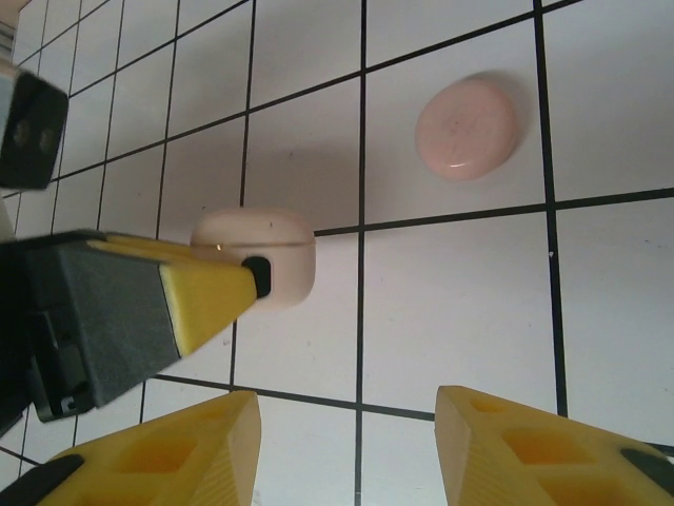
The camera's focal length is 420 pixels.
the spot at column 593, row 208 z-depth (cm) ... 18.1
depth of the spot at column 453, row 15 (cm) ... 23.1
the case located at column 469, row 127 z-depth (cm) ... 19.5
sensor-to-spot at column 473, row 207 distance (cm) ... 21.0
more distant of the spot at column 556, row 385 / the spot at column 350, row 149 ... spot at column 350, row 149
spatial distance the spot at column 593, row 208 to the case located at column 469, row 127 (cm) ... 6.6
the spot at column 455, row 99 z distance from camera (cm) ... 20.2
